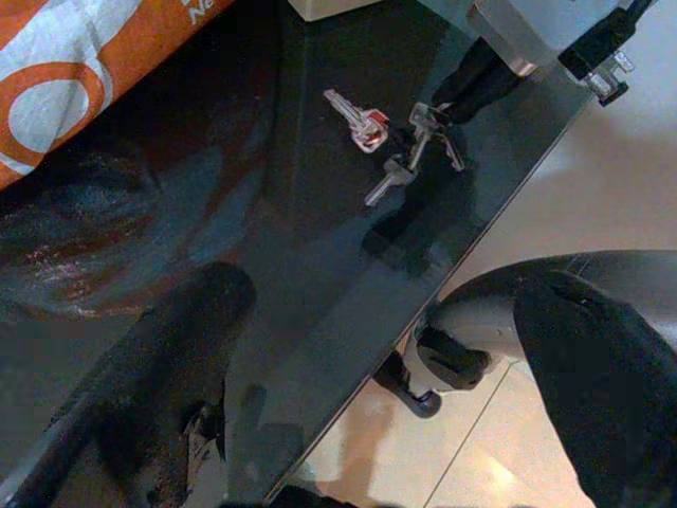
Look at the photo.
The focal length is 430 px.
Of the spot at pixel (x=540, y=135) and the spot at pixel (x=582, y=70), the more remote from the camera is the spot at pixel (x=540, y=135).
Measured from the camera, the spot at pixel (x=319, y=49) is 29.8 cm away.
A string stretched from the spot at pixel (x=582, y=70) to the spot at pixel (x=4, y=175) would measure 26.8 cm.
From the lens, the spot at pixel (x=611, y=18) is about 16.3 cm away.
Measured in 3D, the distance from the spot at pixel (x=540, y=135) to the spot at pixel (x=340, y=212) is 15.4 cm.
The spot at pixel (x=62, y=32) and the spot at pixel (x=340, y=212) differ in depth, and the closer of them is the spot at pixel (x=62, y=32).
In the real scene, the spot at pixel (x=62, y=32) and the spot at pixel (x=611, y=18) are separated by 22.6 cm, point to point.
